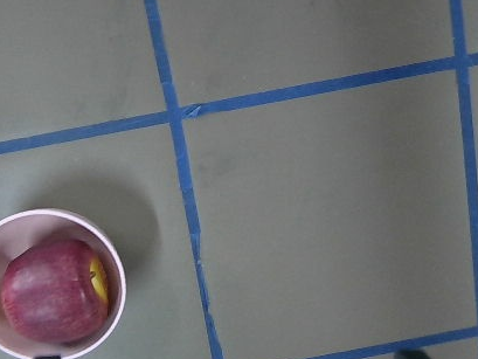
Is the apple wider than 0.2 metres in width? -> no
For reaching the apple, does the bowl at 33,227 go up or down in the picture? -> down
